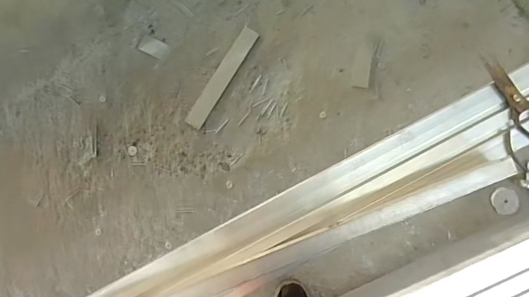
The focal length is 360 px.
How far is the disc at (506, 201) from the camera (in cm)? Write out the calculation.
Edge pixels: (490, 201), (519, 201)
Real size ≈ 7.9 cm
Size in the image = 519 − 490 = 29 px
Distance = focal length × real size / size in the image = 360 × 7.9 / 29 = 98.1 cm
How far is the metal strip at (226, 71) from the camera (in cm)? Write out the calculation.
Edge pixels: (252, 29), (191, 125)
Real size ≈ 33.4 cm
Size in the image = √((252 − 191)² + (125 − 29)²) = 114 px
Distance = focal length × real size / size in the image = 360 × 33.4 / 114 = 105.5 cm
